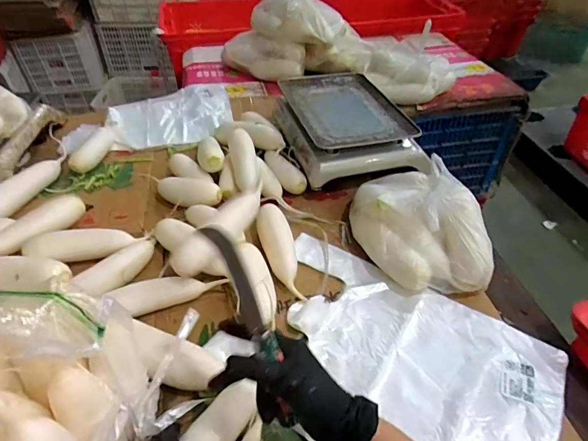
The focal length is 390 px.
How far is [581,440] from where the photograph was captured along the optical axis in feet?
1.579

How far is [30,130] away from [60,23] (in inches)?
70.01

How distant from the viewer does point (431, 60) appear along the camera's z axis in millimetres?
1174

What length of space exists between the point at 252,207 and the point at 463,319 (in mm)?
393

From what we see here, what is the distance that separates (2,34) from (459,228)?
2.609 m

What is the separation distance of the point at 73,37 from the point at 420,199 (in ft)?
8.156

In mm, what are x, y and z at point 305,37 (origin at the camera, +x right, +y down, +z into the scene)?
(37, -564, 1208)

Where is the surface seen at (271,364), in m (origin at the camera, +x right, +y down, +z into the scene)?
(-0.020, 0.131, 0.355)

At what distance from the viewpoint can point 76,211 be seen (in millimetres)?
759

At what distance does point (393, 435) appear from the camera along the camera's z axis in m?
0.335

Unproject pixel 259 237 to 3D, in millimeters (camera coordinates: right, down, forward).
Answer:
(-62, 32, 713)

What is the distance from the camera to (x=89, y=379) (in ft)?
1.321

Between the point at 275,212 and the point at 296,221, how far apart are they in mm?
62

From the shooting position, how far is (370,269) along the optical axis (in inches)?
26.93

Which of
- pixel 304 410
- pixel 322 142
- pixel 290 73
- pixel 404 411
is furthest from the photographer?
pixel 290 73

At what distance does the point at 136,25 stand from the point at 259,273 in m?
2.478

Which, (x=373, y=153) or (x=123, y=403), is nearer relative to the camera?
(x=123, y=403)

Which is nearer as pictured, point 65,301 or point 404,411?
point 65,301

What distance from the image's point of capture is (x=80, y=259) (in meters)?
0.673

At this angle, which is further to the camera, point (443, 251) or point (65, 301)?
point (443, 251)

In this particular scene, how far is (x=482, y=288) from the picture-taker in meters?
0.645

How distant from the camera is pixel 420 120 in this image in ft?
4.060

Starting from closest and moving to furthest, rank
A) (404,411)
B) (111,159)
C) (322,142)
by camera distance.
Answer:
1. (404,411)
2. (322,142)
3. (111,159)
